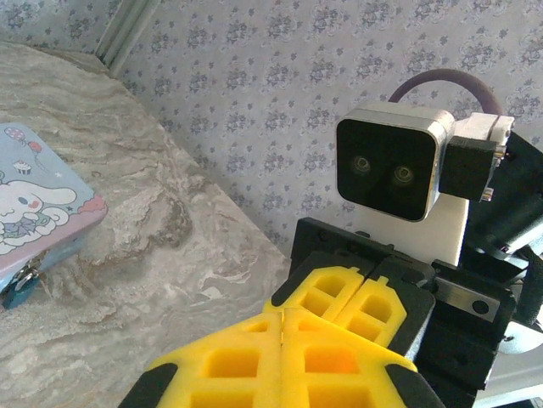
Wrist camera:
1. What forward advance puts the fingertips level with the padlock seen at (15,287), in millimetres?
150 mm.
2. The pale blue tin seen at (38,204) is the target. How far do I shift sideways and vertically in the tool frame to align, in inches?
8.4 in left, 2.1 in down.
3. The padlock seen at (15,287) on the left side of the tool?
Yes.
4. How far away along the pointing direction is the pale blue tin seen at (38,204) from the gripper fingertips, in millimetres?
192 mm.
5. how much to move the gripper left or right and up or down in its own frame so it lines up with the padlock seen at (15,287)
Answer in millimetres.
224 mm left, 112 mm down.
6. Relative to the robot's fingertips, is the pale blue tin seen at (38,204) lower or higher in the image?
Higher.
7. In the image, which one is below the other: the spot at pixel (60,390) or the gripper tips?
The spot at pixel (60,390).
